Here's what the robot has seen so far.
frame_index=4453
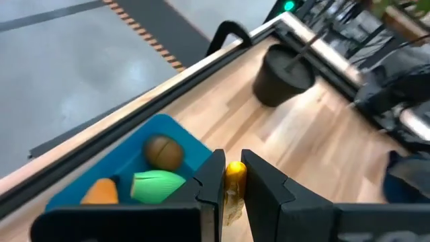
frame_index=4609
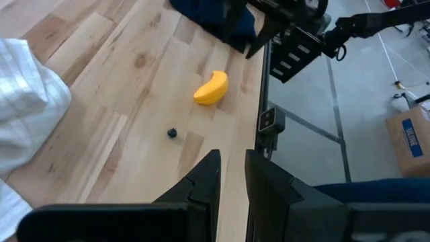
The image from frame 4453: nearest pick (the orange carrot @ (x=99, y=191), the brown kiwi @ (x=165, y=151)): The orange carrot.
